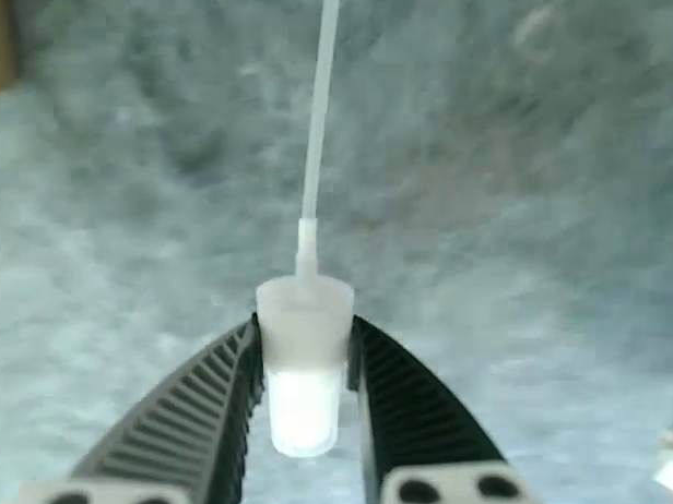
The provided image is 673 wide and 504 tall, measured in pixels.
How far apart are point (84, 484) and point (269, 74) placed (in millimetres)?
103

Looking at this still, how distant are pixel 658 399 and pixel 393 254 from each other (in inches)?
3.82

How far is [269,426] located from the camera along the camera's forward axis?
17.8 centimetres

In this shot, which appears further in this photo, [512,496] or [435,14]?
[435,14]

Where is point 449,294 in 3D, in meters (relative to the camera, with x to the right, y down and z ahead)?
(0.034, 0.013, 0.150)

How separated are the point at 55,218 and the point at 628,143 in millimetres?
167

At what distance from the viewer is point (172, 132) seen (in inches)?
5.50

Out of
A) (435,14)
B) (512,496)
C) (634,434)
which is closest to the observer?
(512,496)

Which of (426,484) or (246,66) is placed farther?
(246,66)

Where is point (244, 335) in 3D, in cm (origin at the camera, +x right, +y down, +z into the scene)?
(-2.2, 2.0, 11.8)

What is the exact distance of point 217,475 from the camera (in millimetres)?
80

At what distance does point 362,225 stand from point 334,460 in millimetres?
93

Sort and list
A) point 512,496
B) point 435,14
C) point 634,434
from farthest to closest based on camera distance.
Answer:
1. point 634,434
2. point 435,14
3. point 512,496

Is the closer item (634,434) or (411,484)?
(411,484)

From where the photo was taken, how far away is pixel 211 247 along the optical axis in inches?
6.01

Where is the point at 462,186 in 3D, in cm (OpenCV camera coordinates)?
(3.5, -1.8, 13.8)

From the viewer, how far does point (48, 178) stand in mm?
149

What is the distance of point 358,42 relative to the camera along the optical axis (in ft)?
0.414

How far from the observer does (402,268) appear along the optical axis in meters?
0.149

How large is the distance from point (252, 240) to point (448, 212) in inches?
2.32

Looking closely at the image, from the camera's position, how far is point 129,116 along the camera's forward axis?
139 mm

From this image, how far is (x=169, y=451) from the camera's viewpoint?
0.083 m

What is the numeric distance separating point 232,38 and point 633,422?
169 mm
